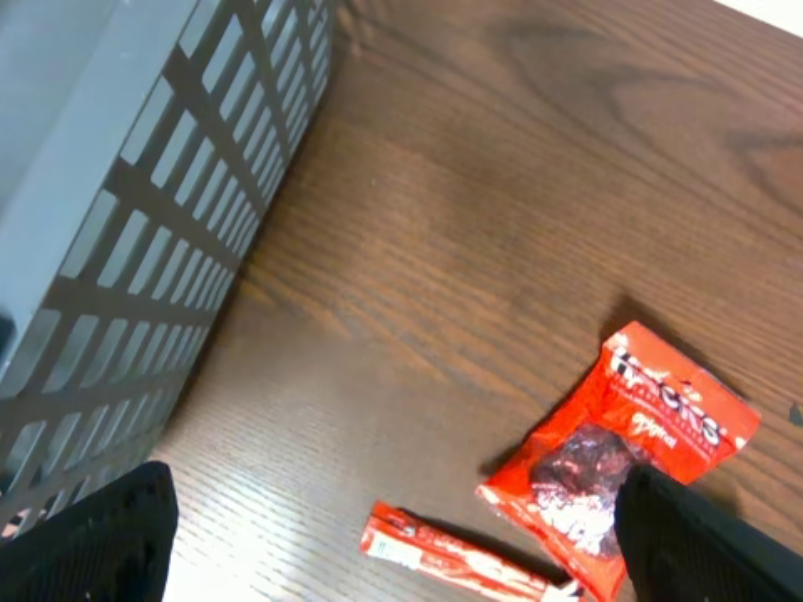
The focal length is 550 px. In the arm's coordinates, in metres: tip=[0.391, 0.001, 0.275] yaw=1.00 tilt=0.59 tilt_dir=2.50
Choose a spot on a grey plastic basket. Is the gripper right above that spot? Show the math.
Grey plastic basket: pixel (117, 109)
Where the gripper would land: (370, 405)
Error right in the picture ≈ -0.060 m
Error up in the picture ≈ 0.079 m
Picture right, in the arm's axes = (cos(yaw), sin(yaw)) = (cos(1.00), sin(1.00)) = (0.540, 0.841)
Picture up, in the arm's axes = (-sin(yaw), cos(yaw)) = (-0.841, 0.540)
Move = error right × picture right + error up × picture up = -0.060 × (0.540, 0.841) + 0.079 × (-0.841, 0.540) = (-0.099, -0.008) m
New position = tip + move = (0.391, 0.001) + (-0.099, -0.008) = (0.292, -0.007) m
Distance to move = √((-0.099)² + (-0.008)²) = 0.099 m
Lined up (within 0.02 m)? 0.099 ≥ 0.02, so no
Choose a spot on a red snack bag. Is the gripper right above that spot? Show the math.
Red snack bag: pixel (649, 412)
Where the gripper would land: (370, 405)
Error right in the picture ≈ 0.179 m
Error up in the picture ≈ -0.003 m
Picture right, in the arm's axes = (cos(yaw), sin(yaw)) = (cos(1.00), sin(1.00)) = (0.540, 0.841)
Picture up, in the arm's axes = (-sin(yaw), cos(yaw)) = (-0.841, 0.540)
Move = error right × picture right + error up × picture up = 0.179 × (0.540, 0.841) + (-0.003) × (-0.841, 0.540) = (0.099, 0.149) m
New position = tip + move = (0.391, 0.001) + (0.099, 0.149) = (0.490, 0.150) m
Distance to move = √(0.099² + 0.149²) = 0.179 m
Lined up (within 0.02 m)? 0.179 ≥ 0.02, so no
